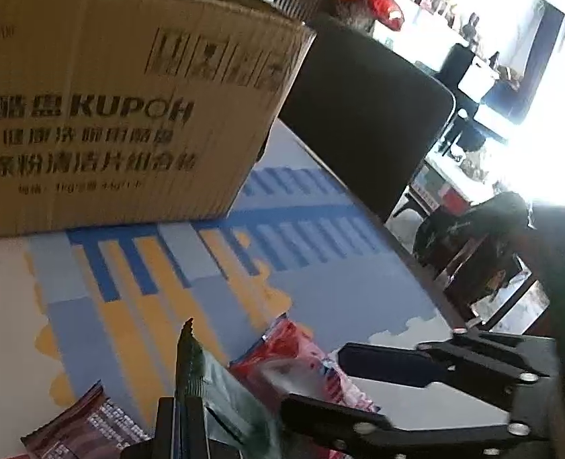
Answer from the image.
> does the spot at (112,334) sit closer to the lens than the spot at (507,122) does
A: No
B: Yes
B
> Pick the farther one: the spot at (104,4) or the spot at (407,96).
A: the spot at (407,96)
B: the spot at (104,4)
A
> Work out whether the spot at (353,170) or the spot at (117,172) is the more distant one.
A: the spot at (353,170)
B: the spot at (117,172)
A
